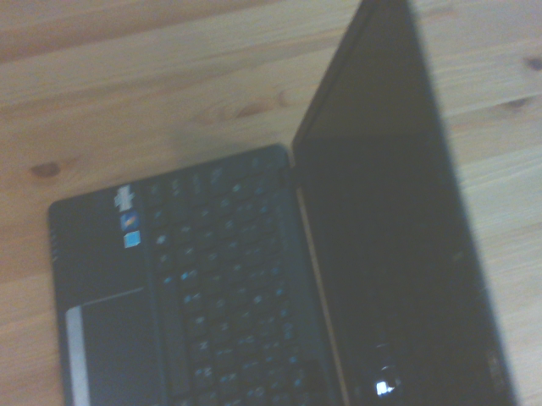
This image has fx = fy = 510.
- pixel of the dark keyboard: (212, 288)
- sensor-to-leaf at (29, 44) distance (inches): Leaf not found.
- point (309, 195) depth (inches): 16.4
